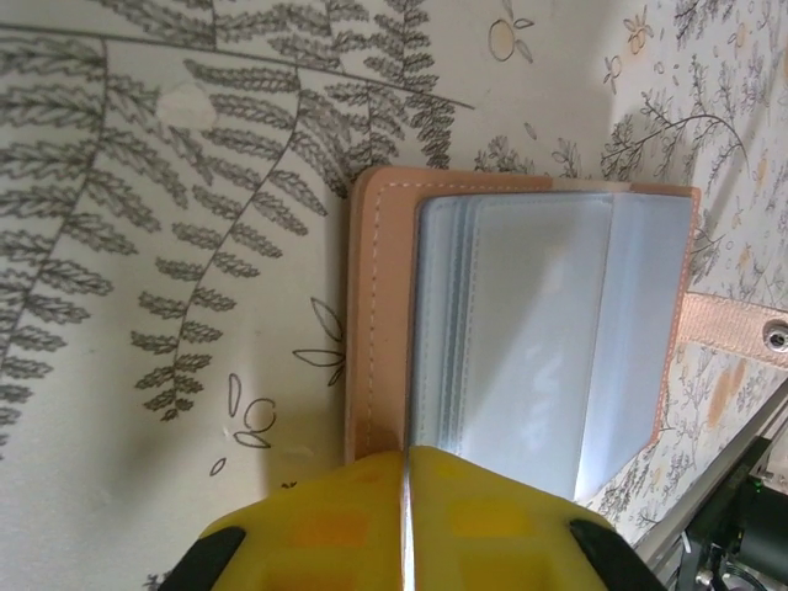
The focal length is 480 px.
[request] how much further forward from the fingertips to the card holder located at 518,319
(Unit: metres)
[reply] 0.02
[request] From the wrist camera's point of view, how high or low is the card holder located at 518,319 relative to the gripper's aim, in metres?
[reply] 0.02 up
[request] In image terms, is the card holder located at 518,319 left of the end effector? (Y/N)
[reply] N
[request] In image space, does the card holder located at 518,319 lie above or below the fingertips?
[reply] above
